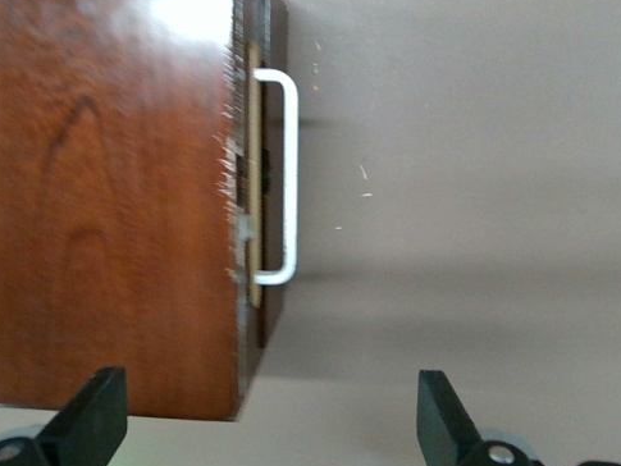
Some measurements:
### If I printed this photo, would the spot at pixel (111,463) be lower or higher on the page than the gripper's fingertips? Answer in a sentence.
In the photo, the spot at pixel (111,463) appears lower than the gripper's fingertips.

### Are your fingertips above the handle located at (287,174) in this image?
No.

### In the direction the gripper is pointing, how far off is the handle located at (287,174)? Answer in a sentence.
Along where the gripper points, the separation between its tips and the handle located at (287,174) is 8.6 inches.

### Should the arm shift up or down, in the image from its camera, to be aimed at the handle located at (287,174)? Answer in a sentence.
In this camera frame, the fingers aim at the handle located at (287,174) once they move up.

